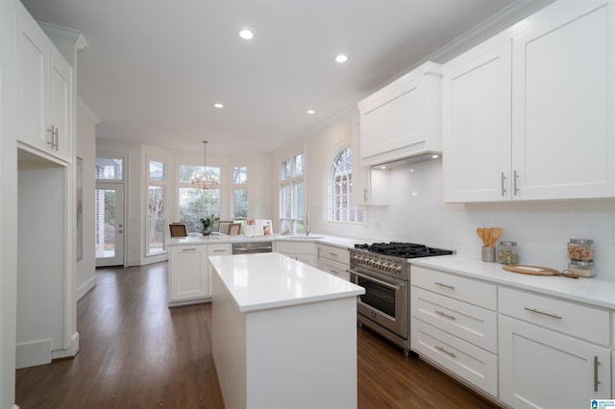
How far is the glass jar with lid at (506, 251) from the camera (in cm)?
233.2
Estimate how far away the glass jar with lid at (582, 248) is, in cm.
186.8
